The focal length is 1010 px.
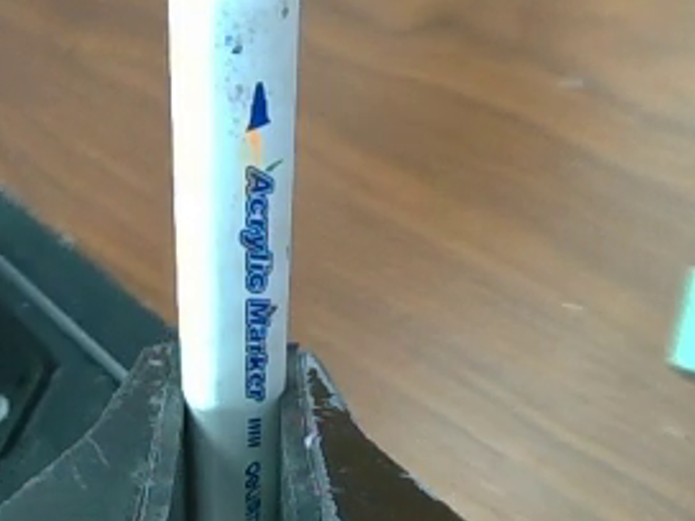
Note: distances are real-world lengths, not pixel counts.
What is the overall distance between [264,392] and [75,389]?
0.35 m

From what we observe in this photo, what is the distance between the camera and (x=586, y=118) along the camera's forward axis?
0.35m

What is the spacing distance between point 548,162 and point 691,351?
82 millimetres

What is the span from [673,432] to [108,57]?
32.1 centimetres

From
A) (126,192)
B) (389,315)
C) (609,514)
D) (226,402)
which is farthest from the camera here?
(126,192)

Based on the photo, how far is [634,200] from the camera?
33.1 centimetres

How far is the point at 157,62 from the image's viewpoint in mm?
471

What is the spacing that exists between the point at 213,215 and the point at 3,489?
392mm

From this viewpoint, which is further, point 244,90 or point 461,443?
point 461,443

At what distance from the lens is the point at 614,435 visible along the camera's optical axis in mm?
316

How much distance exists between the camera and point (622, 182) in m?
0.33

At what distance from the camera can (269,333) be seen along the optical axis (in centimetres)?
11.3

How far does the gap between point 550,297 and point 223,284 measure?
0.24 m

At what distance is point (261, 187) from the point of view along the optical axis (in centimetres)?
10.2

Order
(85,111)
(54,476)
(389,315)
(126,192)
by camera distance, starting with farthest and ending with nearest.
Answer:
(85,111), (126,192), (389,315), (54,476)

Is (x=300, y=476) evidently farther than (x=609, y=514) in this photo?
No

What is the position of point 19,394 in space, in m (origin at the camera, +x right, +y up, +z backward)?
(-0.153, -0.062, -0.455)

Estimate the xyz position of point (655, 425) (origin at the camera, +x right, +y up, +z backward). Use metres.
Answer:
(0.091, -0.049, -0.311)

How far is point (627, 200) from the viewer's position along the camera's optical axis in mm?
332

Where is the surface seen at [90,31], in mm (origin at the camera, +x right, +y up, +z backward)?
(-132, 117, -504)

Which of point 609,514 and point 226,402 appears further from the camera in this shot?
point 609,514

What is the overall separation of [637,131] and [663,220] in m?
0.03

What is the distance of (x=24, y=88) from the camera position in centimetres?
52.3
